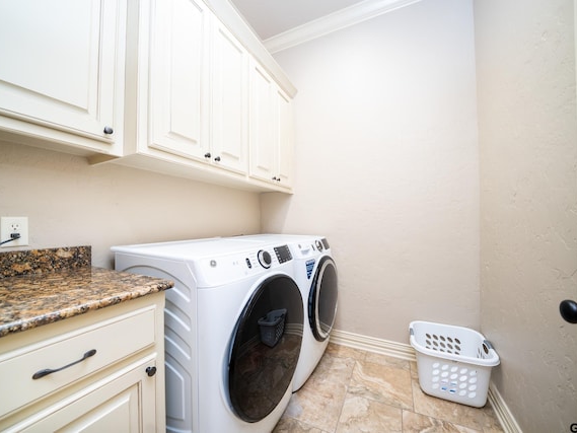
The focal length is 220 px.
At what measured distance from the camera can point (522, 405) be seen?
38.3 inches

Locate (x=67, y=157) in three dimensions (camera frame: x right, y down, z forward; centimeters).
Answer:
(-100, -27, 104)

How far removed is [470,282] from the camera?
1.51 metres

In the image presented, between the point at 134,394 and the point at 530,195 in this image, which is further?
the point at 530,195

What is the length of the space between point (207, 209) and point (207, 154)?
2.01 ft

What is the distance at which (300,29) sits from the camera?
6.71 feet

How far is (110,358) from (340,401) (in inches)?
49.3

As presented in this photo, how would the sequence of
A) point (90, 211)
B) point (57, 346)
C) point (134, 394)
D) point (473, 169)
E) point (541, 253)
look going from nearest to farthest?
point (57, 346), point (134, 394), point (541, 253), point (90, 211), point (473, 169)

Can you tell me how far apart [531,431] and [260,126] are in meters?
2.16

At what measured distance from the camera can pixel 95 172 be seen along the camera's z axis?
1.12 m

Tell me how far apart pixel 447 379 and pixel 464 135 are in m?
1.60

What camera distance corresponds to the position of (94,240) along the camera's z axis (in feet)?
3.68

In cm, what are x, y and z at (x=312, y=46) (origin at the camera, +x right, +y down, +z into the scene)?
(24, -159, 205)

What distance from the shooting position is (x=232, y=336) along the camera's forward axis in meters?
0.82

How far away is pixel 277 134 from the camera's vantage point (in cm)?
186

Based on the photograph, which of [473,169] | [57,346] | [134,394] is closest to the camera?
[57,346]

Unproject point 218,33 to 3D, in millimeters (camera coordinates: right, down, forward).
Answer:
(-401, -1062, 1301)

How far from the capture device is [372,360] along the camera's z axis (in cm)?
168

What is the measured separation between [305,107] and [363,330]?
206 centimetres

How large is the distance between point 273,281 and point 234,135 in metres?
0.95

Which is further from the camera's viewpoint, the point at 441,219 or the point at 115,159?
the point at 441,219

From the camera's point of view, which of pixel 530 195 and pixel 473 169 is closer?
pixel 530 195

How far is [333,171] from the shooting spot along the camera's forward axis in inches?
77.3
